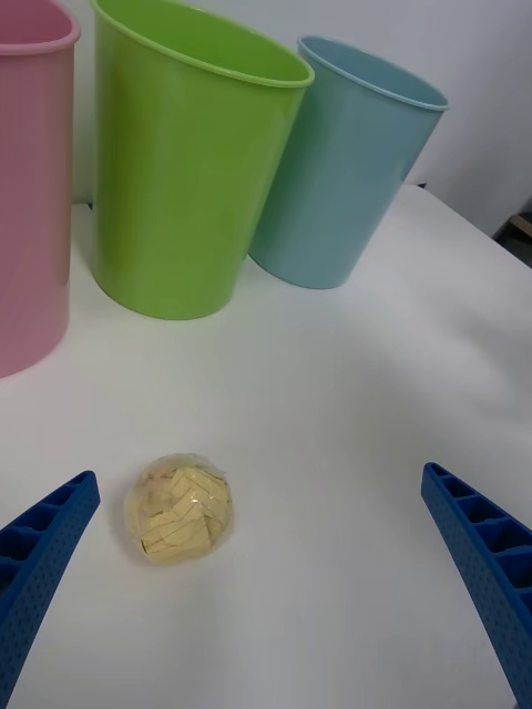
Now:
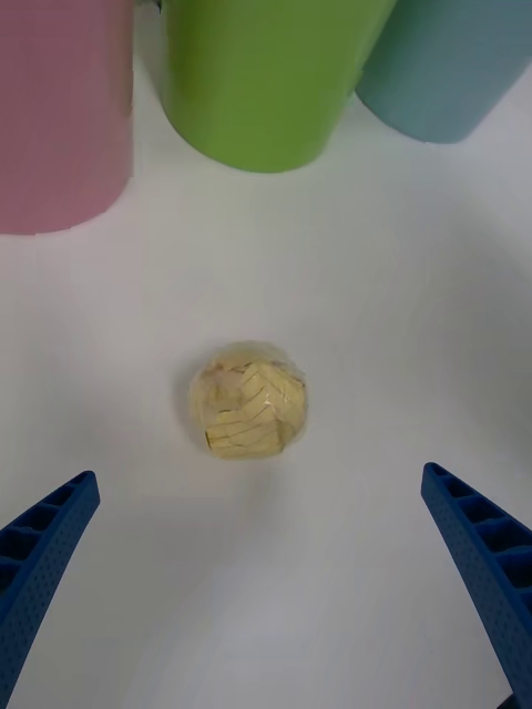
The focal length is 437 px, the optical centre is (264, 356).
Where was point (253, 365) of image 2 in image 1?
[179, 469]
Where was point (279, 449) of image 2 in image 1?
[210, 544]
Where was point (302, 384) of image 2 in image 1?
[224, 482]
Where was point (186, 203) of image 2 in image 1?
[116, 348]
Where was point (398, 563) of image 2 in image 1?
[336, 651]
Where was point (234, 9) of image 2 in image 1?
[148, 209]
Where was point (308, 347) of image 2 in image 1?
[231, 458]
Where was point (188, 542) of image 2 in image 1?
[129, 659]
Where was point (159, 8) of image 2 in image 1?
[89, 206]
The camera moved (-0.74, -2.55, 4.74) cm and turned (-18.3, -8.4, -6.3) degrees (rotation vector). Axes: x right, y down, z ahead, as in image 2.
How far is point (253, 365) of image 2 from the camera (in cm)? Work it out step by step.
Same point in image 1: (179, 469)
Lens distortion: small
Corrected for the turn = (179, 469) rotated by (18.3, 8.4, 6.3) degrees = (242, 320)
Parallax in y = 320 - 365 = -45 px
Pixels from centre = 320 - 356 = -36 px
Depth = (focal length * move down - pixels from centre * move ahead) / parallax = (437 * (-2.55) - (-36) * 4.74) / (-45) = (-1114.35 - (-170.64)) / (-45) = -943.71 / (-45) = 21.0 cm
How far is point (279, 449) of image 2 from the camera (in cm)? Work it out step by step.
Same point in image 1: (210, 544)
Lens distortion: small
Corrected for the turn = (210, 544) rotated by (18.3, 8.4, 6.3) degrees = (265, 390)
Parallax in y = 390 - 449 = -59 px
Pixels from centre = 390 - 356 = 34 px
Depth = (focal length * move down - pixels from centre * move ahead) / parallax = (437 * (-2.55) - 34 * 4.74) / (-59) = (-1114.35 - 161.16) / (-59) = -1275.51 / (-59) = 21.6 cm
